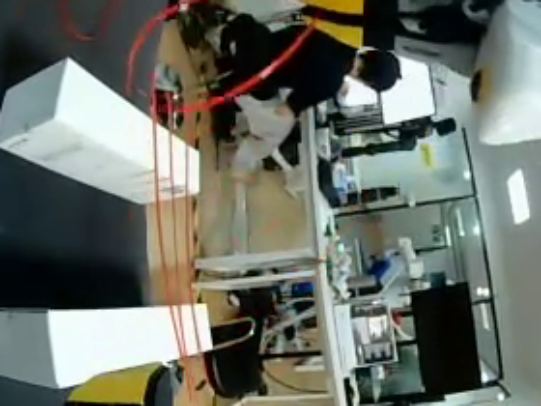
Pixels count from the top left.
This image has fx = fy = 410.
<question>So how far away from us is point [76, 376] in this picture? Use centimetres. Reply in plain English.</question>
<answer>The camera sees point [76, 376] at a depth of 30 centimetres.</answer>
<question>Would you say point [379, 180] is behind point [126, 298], depth-wise, from the camera's view? Write 1 for yes and 0 for no.</question>
<answer>1</answer>
<question>how far away is point [379, 180] from point [495, 405]
Use centimetres. Reply in plain English.</question>
<answer>Point [495, 405] and point [379, 180] sit about 342 centimetres from each other.</answer>
